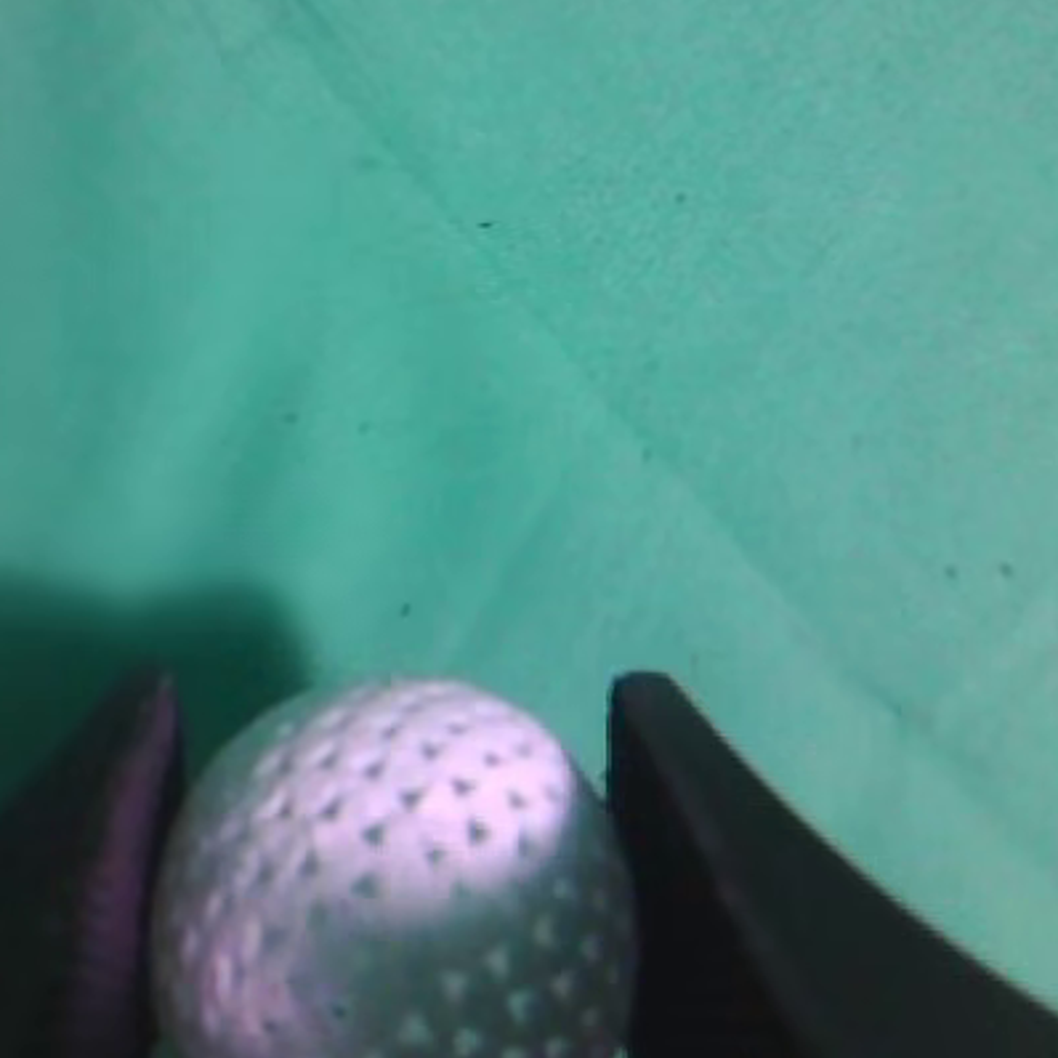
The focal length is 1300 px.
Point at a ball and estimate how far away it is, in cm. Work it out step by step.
Position in the image: (394, 889)
Opposite edges: (160, 874), (626, 874)
Size in the image = 626 - 160 = 466 px
Actual size ≈ 3.5 cm
Distance from the camera = focal length * actual size / size in the image = 1300 * 3.5 / 466 = 9.8 cm
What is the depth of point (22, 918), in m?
0.076
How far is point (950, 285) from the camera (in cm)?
19.1
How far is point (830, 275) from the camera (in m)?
0.193
